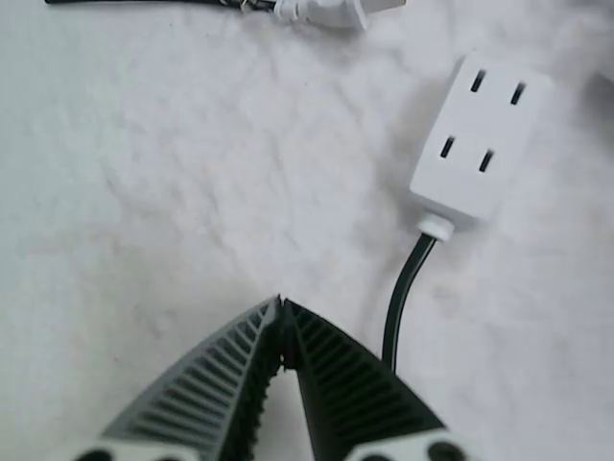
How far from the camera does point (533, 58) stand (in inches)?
5.29

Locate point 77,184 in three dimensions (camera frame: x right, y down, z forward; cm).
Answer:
(-9.0, -1.6, 17.8)

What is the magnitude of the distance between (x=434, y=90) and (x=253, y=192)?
6.9 centimetres

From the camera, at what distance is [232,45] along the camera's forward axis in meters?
0.164

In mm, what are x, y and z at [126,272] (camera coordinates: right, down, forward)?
(-66, 18, 168)

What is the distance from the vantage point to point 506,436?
0.415ft

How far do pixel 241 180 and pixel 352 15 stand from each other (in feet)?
0.215

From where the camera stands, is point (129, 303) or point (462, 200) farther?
point (129, 303)

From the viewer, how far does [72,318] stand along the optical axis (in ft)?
0.566

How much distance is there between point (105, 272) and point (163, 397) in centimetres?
9.6

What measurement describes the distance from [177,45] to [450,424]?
164 millimetres

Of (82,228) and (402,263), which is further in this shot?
(82,228)

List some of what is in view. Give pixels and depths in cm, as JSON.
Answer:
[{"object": "outlet socket", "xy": [475, 144], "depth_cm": 12.1}]

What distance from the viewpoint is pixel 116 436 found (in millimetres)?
80

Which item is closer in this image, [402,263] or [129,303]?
[402,263]

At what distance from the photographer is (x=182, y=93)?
0.169m

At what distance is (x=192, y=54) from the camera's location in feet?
0.555

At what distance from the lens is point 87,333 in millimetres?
170
